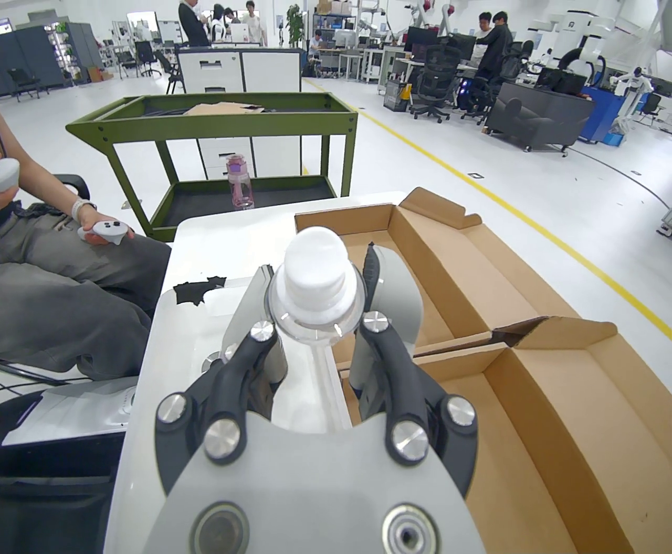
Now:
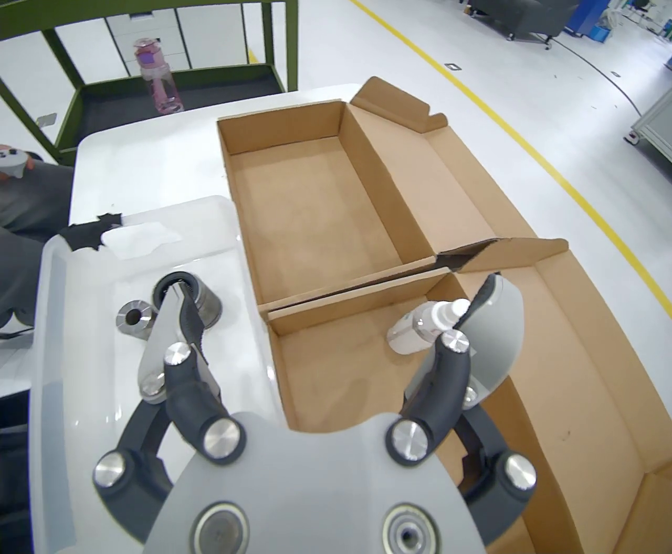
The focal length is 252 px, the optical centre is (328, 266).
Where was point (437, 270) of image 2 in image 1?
[494, 345]
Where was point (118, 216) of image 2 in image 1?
[224, 279]
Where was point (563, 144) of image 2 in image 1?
[594, 238]
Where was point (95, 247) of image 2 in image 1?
[196, 303]
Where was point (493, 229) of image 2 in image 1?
[539, 313]
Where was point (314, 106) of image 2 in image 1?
[370, 207]
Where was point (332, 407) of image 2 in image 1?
hidden
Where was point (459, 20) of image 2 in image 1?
[477, 138]
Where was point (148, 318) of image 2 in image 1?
hidden
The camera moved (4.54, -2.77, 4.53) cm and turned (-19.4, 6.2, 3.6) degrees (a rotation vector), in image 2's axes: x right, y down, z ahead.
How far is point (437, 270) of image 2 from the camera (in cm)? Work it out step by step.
Match in image 1: (494, 345)
Lens distortion: too large to triangulate
Depth ≈ 28.0 cm
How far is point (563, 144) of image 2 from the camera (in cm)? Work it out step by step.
Match in image 1: (594, 238)
Lens distortion: too large to triangulate
Depth ≈ 160.5 cm
